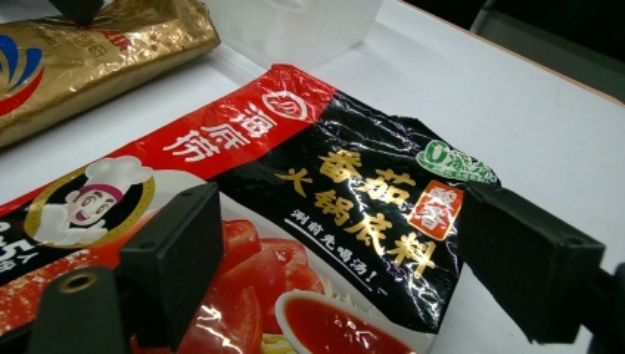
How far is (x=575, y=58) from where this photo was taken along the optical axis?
4.461 ft

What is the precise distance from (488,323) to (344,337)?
8.5 centimetres

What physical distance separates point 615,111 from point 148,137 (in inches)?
16.30

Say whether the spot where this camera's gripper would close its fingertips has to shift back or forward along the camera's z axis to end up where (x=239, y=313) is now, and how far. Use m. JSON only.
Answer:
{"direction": "back", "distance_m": 0.019}

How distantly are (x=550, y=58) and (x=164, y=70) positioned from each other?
172.4cm

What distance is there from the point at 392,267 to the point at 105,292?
0.323 feet

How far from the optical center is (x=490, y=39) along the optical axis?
1.497 m

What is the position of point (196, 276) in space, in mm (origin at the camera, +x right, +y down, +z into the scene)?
(-26, 22, 71)

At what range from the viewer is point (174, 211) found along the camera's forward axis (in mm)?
71

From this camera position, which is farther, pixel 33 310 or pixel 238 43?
pixel 238 43

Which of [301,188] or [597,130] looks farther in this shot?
[597,130]

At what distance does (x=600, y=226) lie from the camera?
0.202m

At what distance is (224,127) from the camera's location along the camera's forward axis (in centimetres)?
15.3

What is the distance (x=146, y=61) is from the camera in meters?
0.198

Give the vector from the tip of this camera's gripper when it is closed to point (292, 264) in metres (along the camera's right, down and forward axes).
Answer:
(-0.016, 0.024, -0.001)

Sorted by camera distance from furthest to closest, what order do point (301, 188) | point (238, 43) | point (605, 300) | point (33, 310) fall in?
point (238, 43) → point (301, 188) → point (33, 310) → point (605, 300)

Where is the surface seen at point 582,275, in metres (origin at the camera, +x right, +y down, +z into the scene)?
(0.052, 0.019, 0.062)

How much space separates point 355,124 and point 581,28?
1781mm

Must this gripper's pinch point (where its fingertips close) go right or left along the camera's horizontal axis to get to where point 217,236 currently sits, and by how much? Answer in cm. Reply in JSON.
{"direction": "left", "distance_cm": 3.3}

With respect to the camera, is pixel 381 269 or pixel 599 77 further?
pixel 599 77

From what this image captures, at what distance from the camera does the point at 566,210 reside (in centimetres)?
20.7

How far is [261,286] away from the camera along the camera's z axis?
0.101 m

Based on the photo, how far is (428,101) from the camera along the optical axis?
266mm

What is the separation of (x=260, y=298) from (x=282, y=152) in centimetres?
7.5

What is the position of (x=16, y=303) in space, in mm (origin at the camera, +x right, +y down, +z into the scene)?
(-75, 32, 82)

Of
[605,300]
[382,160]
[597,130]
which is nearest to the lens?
[605,300]

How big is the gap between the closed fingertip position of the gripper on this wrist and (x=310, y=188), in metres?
0.034
